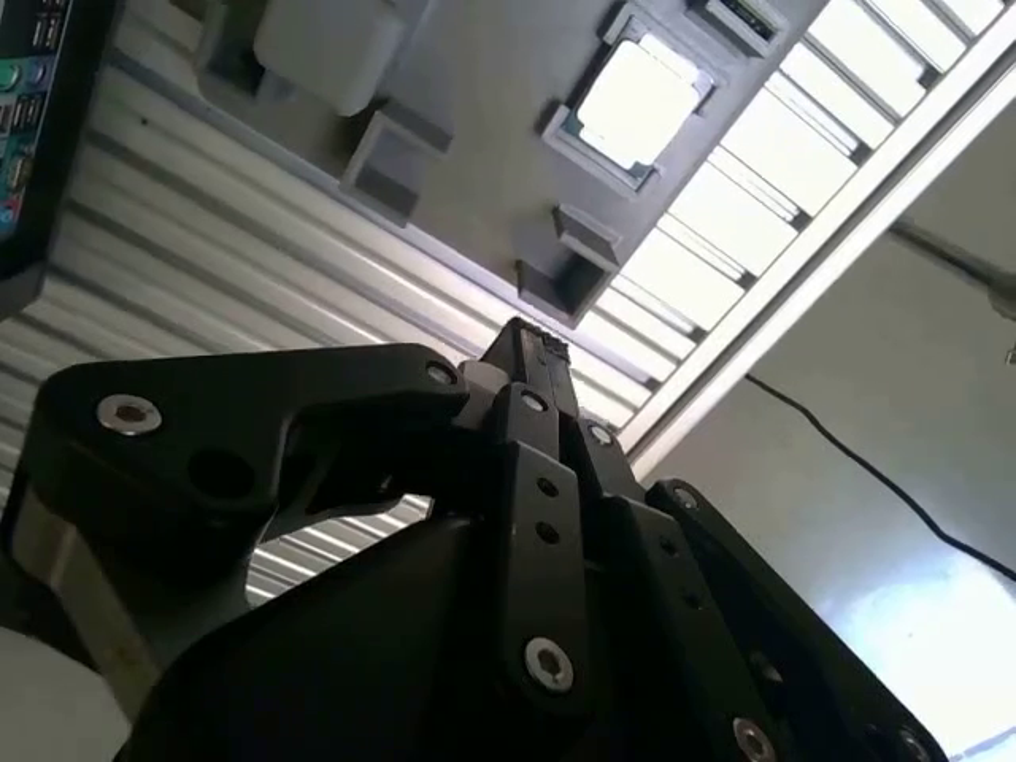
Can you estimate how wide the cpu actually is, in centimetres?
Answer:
4.3 centimetres
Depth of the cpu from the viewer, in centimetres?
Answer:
27.2 centimetres
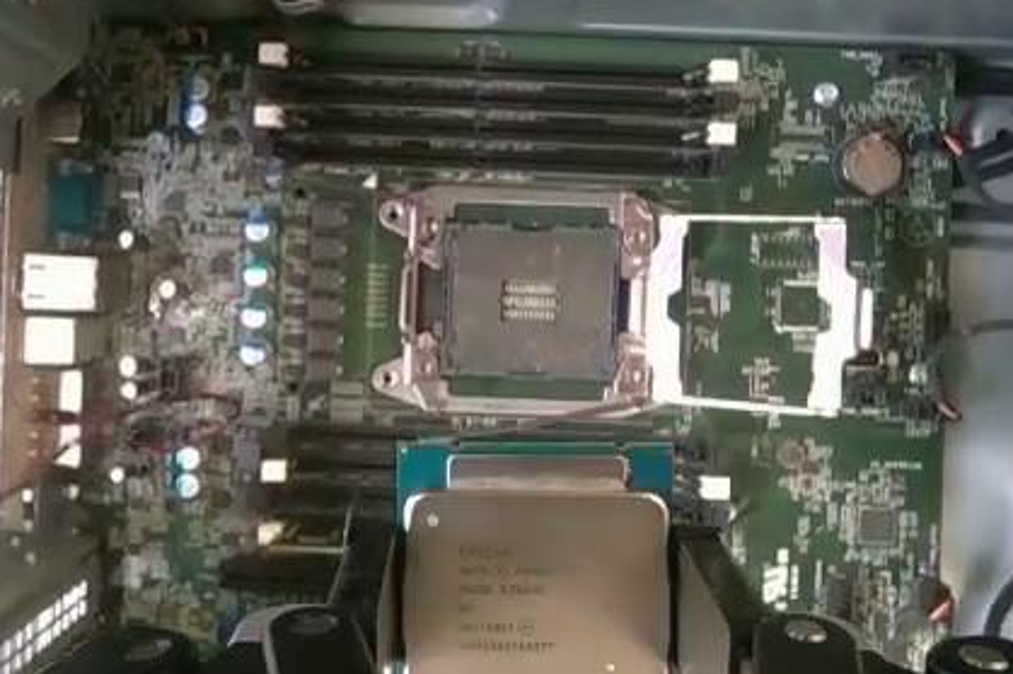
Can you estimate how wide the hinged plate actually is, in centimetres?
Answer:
6.8 centimetres
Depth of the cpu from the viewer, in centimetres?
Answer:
15.4 centimetres
